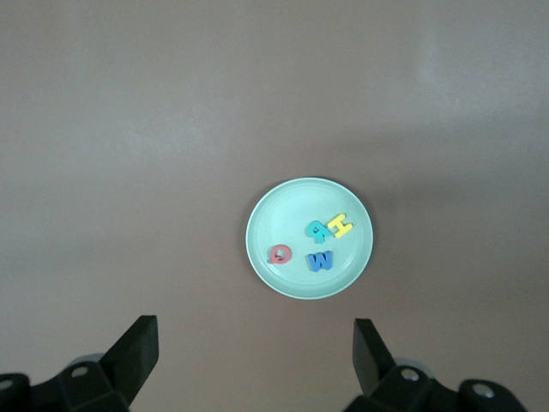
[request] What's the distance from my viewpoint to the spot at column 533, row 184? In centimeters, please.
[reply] 52.8 centimeters
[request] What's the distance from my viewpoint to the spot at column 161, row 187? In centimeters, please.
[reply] 53.4 centimeters
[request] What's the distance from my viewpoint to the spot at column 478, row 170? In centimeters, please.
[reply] 52.4 centimeters
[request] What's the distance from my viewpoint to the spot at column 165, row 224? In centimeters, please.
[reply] 54.7 centimeters
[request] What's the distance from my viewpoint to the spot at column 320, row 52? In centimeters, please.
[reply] 49.1 centimeters
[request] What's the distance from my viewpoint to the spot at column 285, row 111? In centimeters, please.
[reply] 50.8 centimeters
